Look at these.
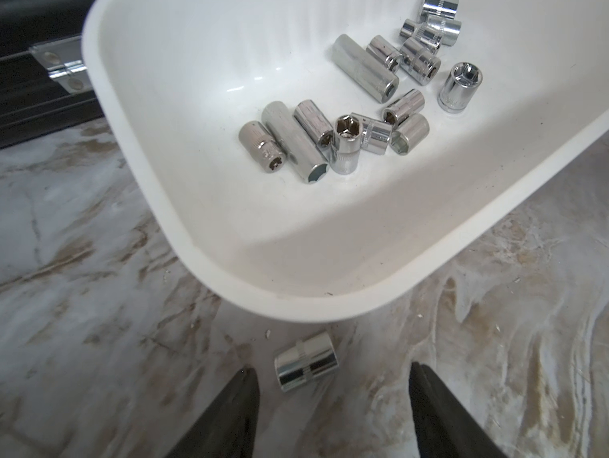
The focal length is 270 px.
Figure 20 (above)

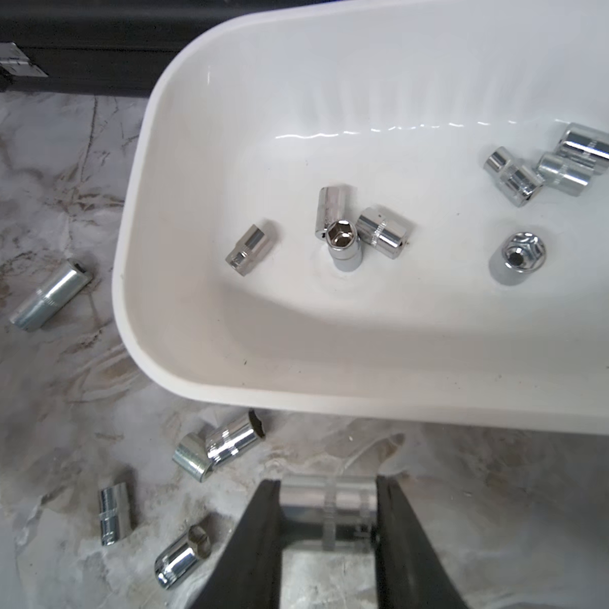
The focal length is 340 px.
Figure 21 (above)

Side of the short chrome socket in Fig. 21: right.
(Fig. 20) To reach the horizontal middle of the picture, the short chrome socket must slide left.
